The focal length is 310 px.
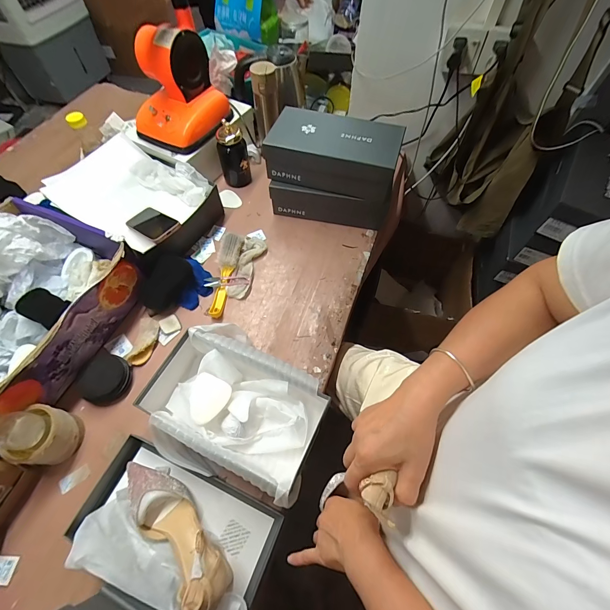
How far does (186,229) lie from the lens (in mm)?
783

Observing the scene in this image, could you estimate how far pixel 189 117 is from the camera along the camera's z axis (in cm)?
76.8

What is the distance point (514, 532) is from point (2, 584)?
713 millimetres

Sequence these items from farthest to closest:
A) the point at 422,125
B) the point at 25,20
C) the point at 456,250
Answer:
the point at 25,20
the point at 456,250
the point at 422,125

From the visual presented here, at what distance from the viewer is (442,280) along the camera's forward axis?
4.372 feet

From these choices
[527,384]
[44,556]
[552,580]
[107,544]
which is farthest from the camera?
[44,556]

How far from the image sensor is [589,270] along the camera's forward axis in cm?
26.0

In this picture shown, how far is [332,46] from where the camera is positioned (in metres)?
0.933

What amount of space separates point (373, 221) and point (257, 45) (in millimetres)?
742

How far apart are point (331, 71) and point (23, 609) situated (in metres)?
1.380

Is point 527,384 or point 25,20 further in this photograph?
point 25,20

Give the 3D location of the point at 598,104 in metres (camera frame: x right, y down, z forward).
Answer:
(0.692, -0.474, 0.738)

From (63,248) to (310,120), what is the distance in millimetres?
634

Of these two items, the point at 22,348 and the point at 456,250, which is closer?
the point at 22,348

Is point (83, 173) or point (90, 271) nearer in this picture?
point (90, 271)

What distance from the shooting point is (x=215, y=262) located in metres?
0.745

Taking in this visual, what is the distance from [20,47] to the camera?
72.49 inches

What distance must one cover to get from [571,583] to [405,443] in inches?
6.09

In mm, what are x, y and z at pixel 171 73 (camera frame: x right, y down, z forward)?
(-301, -523, 706)

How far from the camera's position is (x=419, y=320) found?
1.043 meters

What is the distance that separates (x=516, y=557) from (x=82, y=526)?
550mm

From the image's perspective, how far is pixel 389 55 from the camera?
0.679 metres

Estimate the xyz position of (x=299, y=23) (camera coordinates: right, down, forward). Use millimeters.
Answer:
(-18, -931, 1033)
